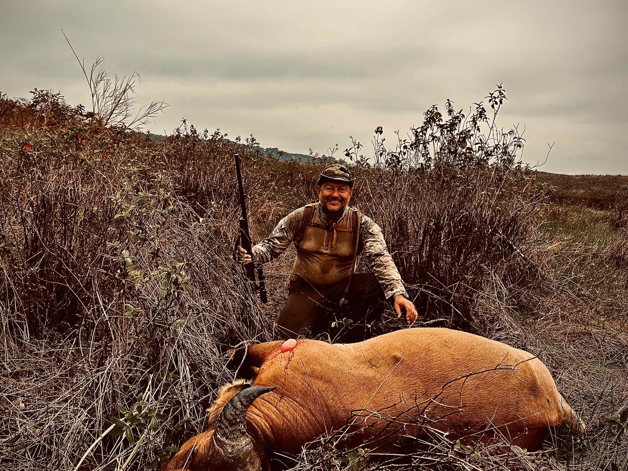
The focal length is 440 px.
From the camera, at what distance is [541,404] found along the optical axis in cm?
254

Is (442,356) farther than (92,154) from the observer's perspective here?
No

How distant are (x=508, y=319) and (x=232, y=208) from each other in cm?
351

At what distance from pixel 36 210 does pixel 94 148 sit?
149 cm

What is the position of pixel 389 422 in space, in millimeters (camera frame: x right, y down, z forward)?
(398, 993, 2303)

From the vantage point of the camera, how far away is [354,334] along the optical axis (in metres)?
4.26

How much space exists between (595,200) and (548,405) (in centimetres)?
2039

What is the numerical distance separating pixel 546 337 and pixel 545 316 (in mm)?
653

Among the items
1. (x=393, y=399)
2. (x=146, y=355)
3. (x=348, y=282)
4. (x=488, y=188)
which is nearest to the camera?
(x=393, y=399)

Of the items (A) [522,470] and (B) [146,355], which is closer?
(A) [522,470]

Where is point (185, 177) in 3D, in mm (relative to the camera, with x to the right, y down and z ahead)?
(-1954, -883, 6574)

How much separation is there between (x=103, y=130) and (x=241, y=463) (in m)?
4.29

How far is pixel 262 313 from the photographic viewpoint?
152 inches

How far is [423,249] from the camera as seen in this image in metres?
4.54

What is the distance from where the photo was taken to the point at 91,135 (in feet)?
15.9

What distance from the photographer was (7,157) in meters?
4.59

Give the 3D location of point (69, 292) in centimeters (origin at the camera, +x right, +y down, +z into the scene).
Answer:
(-187, 44, 323)

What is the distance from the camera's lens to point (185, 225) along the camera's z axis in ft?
13.7

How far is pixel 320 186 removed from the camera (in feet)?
14.0

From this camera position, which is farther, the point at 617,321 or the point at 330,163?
the point at 330,163

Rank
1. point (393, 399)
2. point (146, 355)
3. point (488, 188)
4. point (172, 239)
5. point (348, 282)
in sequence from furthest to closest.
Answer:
point (488, 188) > point (348, 282) > point (172, 239) > point (146, 355) > point (393, 399)

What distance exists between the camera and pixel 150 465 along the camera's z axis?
241cm

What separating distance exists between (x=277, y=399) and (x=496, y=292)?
9.75 ft
